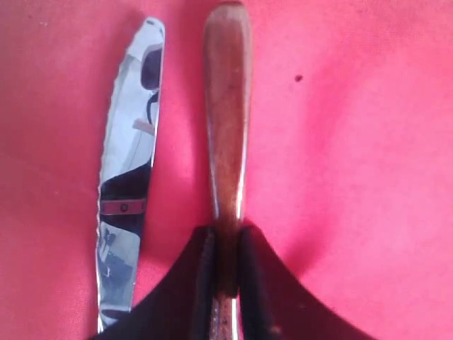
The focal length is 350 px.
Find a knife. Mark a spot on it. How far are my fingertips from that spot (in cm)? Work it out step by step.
Where the fingertips would meet: pixel (229, 254), depth ≈ 12.0 cm
Knife: pixel (127, 184), depth ≈ 11.2 cm
Forward = object depth - fingertip depth = 11.2 - 12.0 = -0.8 cm
Right of the fingertips ≈ -3.3 cm
Down from the fingertips ≈ -2.5 cm
Straight-line distance = √(forward² + right² + down²) = √((-0.8)² + (-3.3)² + (-2.5)²) = 4.2 cm
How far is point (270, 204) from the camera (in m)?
0.114
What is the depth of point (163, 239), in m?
0.117
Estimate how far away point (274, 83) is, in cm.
10.5
